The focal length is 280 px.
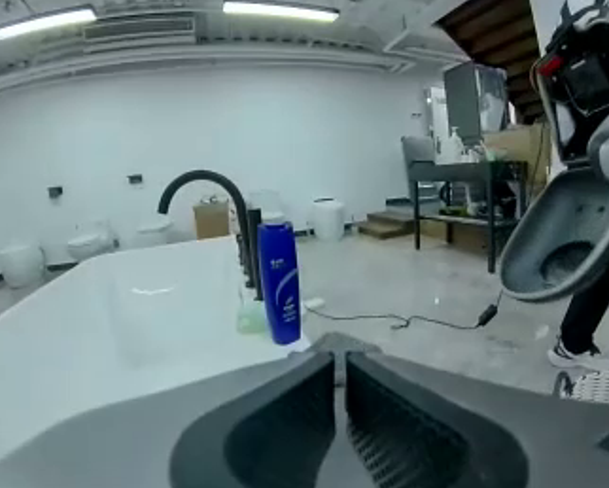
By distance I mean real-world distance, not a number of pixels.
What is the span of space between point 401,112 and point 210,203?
3253mm

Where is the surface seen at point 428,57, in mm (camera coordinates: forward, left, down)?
(3460, -1783, -2751)

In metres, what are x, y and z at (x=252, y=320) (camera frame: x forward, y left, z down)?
(0.477, 0.088, 0.128)

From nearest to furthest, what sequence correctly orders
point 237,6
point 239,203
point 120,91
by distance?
point 239,203, point 237,6, point 120,91

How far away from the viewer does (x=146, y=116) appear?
324.1cm

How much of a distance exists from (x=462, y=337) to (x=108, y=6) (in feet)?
13.600

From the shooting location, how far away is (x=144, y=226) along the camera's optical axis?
2.992 m

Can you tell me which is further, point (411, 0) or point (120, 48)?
point (120, 48)

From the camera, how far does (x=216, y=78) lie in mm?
3367

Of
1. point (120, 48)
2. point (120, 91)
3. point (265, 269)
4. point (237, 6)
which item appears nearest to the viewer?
point (265, 269)

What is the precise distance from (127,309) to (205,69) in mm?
3335

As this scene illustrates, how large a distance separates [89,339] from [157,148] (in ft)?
10.116

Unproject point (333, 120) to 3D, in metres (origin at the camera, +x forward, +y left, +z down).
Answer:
(3.885, -0.401, -1.792)

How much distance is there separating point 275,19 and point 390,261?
124.15 inches

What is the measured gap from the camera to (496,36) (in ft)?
7.989

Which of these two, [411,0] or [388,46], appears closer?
[411,0]

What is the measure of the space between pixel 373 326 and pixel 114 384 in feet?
4.052

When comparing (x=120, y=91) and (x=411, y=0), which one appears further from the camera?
(x=120, y=91)

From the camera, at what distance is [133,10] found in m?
2.166

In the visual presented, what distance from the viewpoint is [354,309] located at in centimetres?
175.9

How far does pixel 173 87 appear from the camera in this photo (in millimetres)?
3251

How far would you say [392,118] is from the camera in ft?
13.558

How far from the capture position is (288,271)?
0.401 m
